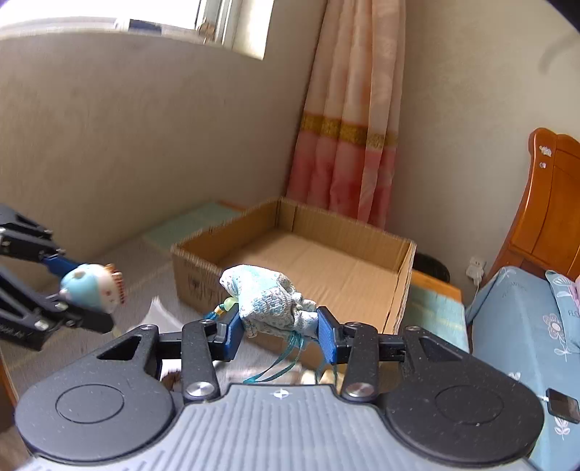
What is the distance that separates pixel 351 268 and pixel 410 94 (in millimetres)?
981

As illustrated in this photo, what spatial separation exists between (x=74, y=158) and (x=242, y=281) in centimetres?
35.7

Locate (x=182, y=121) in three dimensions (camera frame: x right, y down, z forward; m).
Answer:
(-0.191, -0.245, 0.454)

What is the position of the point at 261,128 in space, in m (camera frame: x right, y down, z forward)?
(-0.055, -0.331, 0.693)

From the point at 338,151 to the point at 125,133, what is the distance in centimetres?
64.9

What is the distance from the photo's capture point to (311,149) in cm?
85.9

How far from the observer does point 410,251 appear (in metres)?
0.38

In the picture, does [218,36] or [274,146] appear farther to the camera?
[274,146]

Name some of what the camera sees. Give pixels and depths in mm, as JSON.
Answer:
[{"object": "pink curtain", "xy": [347, 144], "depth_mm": 802}, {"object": "plush toy", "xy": [92, 287], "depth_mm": 145}, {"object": "light blue fabric pouch", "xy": [268, 300], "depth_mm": 126}]

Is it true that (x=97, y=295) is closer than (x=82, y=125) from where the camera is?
Yes

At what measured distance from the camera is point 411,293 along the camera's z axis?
0.40 metres

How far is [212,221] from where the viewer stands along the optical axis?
0.53 metres

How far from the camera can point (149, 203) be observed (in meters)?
0.46

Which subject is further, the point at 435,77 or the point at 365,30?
the point at 435,77

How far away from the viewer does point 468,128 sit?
872 mm

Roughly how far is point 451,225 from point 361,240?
91.3 centimetres

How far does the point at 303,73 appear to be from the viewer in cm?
74.8

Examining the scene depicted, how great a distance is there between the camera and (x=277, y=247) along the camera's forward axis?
0.45 meters
